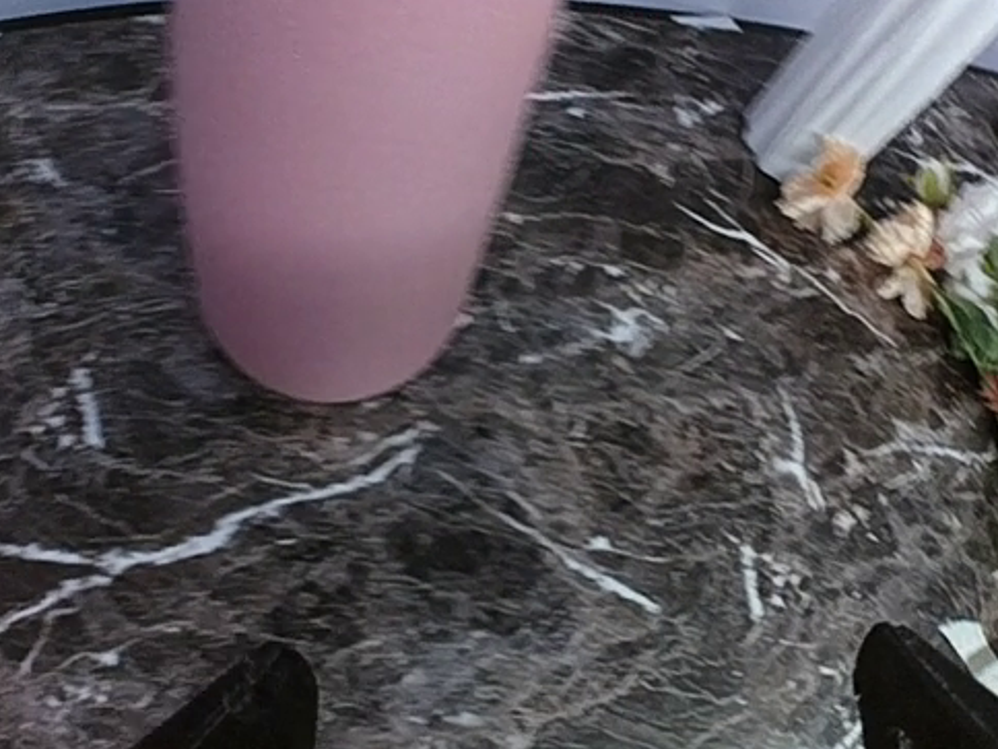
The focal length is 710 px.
Which of the gripper's sides, right or left, faces away from the vase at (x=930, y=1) from the wrist camera's view?
=> Left.
With columns numbered from the right edge, is the column shift that would bring the vase to the centre positive or negative?
=> Positive.
